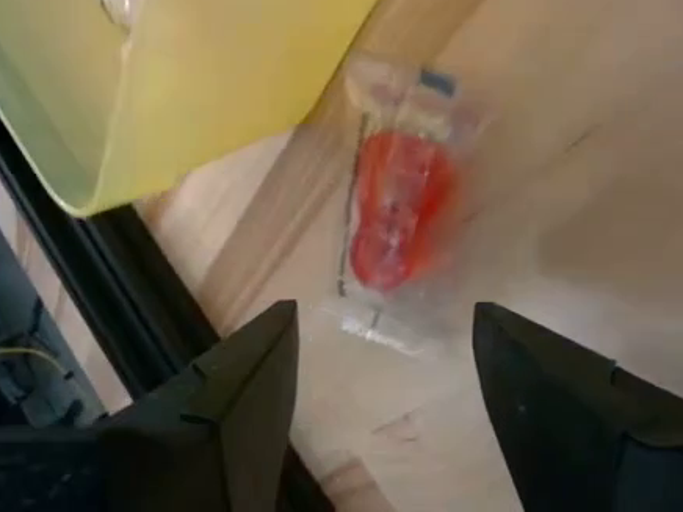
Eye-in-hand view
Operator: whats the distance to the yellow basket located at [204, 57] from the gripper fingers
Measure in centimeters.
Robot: 6.5 centimeters away.
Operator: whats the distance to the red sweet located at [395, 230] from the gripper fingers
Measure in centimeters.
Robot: 3.0 centimeters away.
